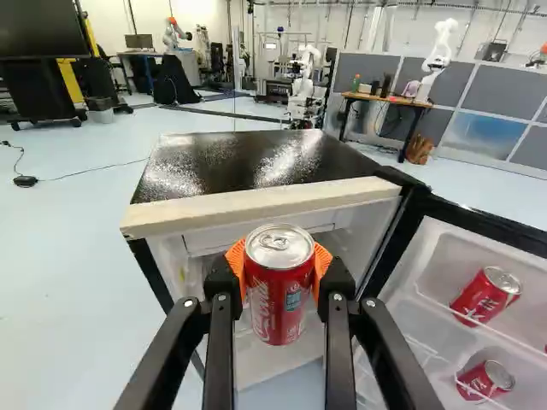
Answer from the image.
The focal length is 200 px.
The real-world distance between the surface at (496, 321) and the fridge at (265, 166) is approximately 18.9 inches.
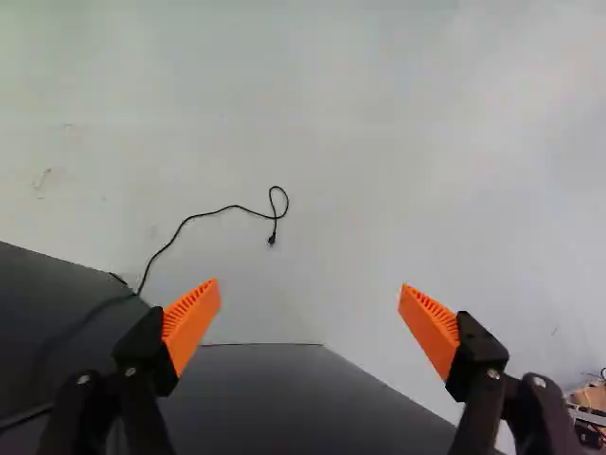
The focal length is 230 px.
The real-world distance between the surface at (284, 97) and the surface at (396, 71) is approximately 31.3 inches.
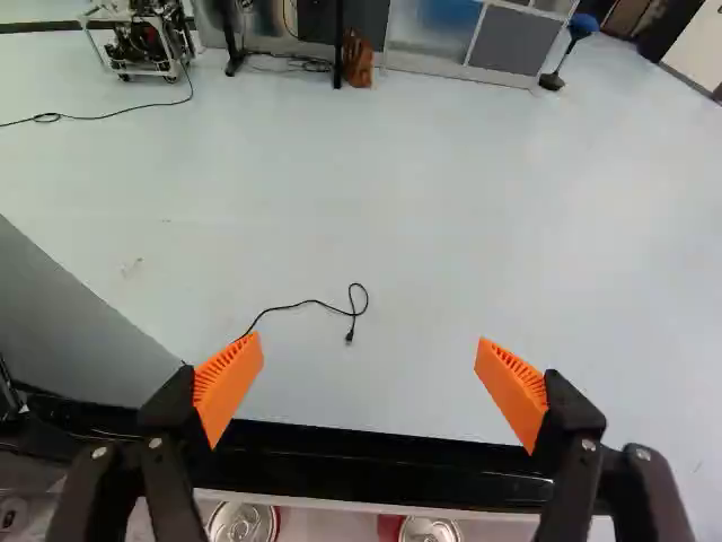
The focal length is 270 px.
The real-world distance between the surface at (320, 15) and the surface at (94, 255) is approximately 103.7 inches.
